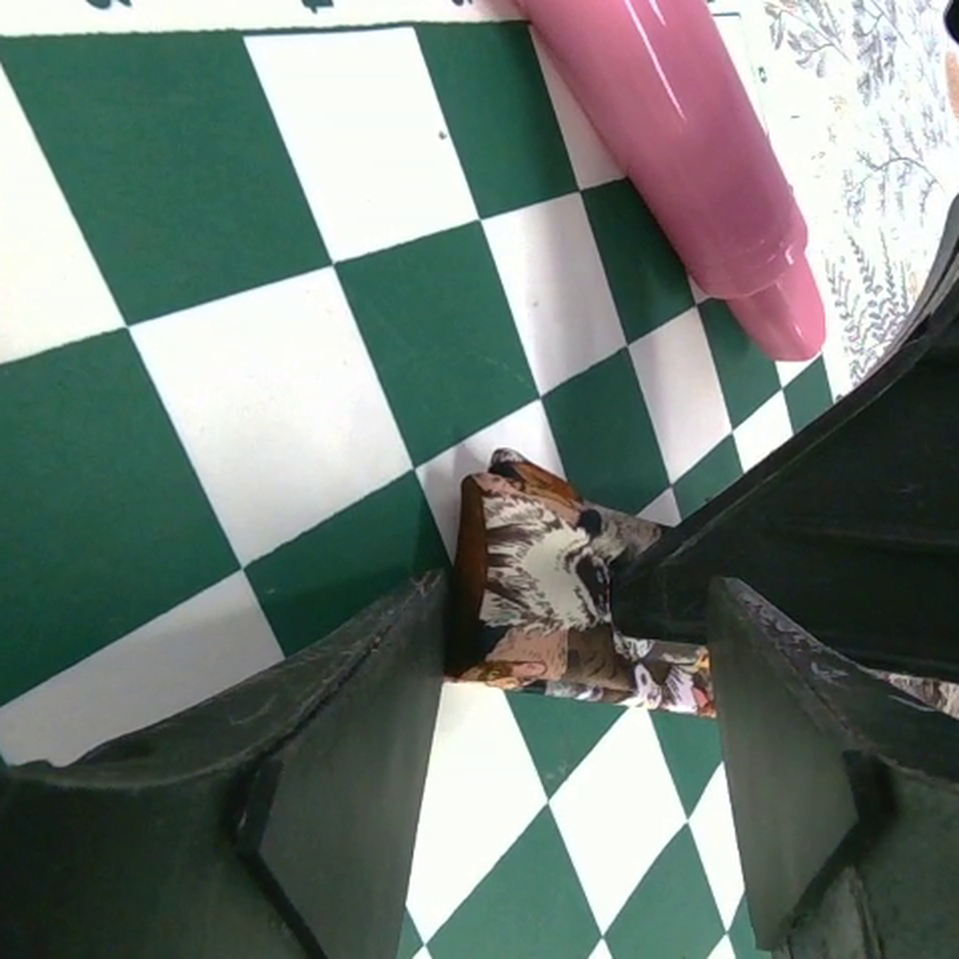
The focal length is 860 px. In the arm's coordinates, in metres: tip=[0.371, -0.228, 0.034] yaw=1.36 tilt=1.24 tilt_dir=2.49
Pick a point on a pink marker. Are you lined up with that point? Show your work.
Pink marker: pixel (638, 48)
Going straight down, the gripper lands at: (534, 597)
Error right in the image ~ 0.017 m
Error up in the image ~ 0.112 m
Image right, in the arm's axes = (cos(yaw), sin(yaw)) = (cos(1.36), sin(1.36)) = (0.209, 0.978)
Image up, in the arm's axes = (-sin(yaw), cos(yaw)) = (-0.978, 0.209)
Move = error right * image right + error up * image up = 0.017 * (0.209, 0.978) + 0.112 * (-0.978, 0.209) = (-0.106, 0.040) m
New position = tip + move = (0.371, -0.228) + (-0.106, 0.040) = (0.265, -0.188) m
Length of the move = sqrt((-0.106)**2 + 0.040**2) = 0.113 m
Lined up (within 0.02 m)? 0.113 >= 0.02, so no
